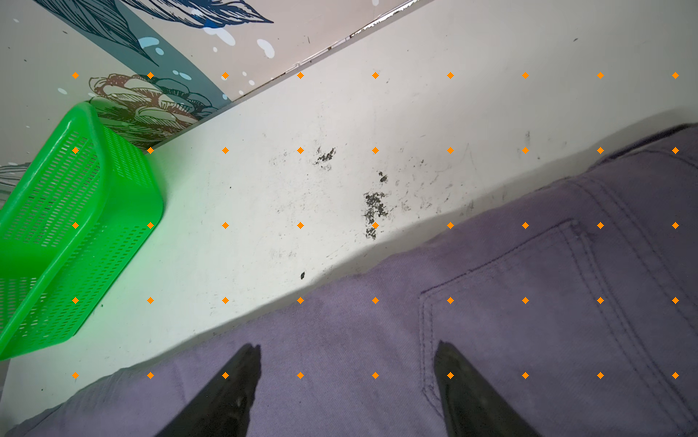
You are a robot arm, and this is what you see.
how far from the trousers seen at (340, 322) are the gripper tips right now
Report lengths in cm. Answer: 12.5 centimetres
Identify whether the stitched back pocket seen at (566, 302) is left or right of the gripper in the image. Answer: right
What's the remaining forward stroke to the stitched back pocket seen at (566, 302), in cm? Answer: 5.7 centimetres
